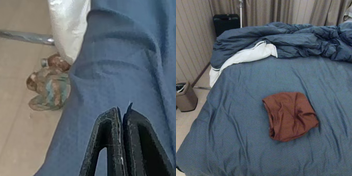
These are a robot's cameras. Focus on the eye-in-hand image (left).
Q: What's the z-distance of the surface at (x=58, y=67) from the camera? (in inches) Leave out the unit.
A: 48.9
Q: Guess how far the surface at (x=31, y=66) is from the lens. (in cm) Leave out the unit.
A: 131.0
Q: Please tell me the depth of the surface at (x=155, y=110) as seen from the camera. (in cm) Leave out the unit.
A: 41.9
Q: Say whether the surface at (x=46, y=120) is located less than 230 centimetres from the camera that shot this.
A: yep
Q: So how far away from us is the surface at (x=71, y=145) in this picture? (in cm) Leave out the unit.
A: 41.1
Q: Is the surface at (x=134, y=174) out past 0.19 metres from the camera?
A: nope
